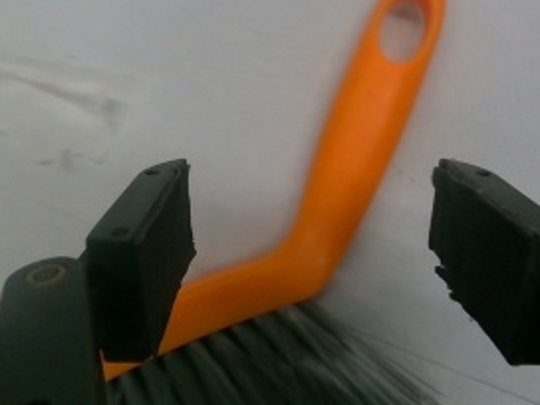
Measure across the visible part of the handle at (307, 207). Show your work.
Physical span ≈ 12.5 cm
Edge pixels: (226, 326), (443, 8)
Span in the image = √((443 − 226)² + (326 − 8)²) = 385 px
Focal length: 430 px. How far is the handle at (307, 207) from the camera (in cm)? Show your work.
Distance from the camera = focal length × physical span ÷ span in the image = 430 × 12.5 ÷ 385 = 14.0 cm
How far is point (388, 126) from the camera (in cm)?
13.8
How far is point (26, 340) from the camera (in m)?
0.055
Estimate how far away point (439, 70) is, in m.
0.148
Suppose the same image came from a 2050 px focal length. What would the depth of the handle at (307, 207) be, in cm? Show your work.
Distance from the camera = focal length × physical span ÷ span in the image = 2050 × 12.5 ÷ 385 = 66.6 cm
